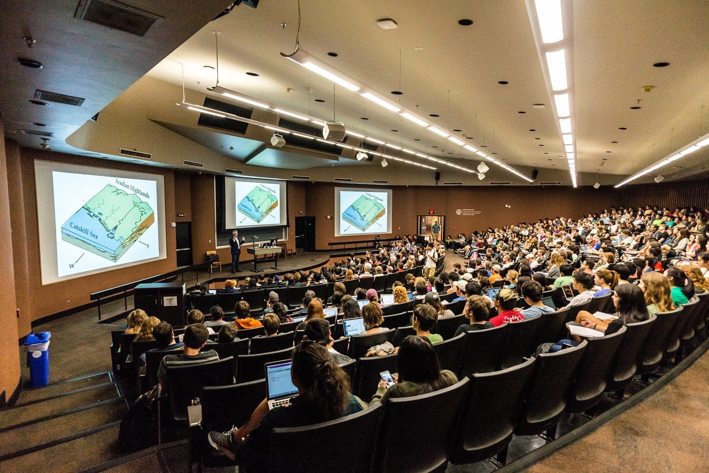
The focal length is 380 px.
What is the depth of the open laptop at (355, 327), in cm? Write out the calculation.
Edges: (343, 328), (364, 325)
Actual span ≈ 25.8 cm
Span in the image = √((364 − 343)² + (328 − 325)²) = 21 px
Depth = focal length × actual span / span in the image = 380 × 25.8 / 21 = 466.9 cm
